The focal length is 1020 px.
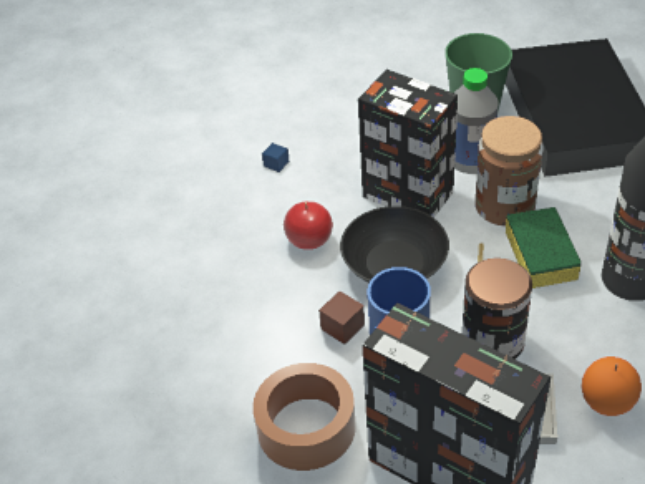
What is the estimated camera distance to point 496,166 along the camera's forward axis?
4.014ft

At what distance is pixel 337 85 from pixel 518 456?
758 millimetres

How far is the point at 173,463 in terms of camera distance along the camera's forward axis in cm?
109.4

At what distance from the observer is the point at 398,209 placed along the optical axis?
128.5 centimetres

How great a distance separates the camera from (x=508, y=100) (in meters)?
1.472

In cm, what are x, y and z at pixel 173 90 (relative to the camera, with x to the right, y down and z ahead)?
(-21.4, -21.9, 152.5)

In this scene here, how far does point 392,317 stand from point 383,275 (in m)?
0.171

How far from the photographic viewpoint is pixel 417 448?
0.995 metres

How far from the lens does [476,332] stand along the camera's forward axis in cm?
111.3

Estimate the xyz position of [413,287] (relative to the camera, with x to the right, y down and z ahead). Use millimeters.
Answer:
(101, 51, 1128)

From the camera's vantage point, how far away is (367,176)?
1.315 metres

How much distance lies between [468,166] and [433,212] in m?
0.099

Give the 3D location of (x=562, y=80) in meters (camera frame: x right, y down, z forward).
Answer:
(0.341, -0.232, 1.427)

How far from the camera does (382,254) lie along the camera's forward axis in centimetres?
127.3

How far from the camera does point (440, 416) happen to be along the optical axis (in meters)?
0.930
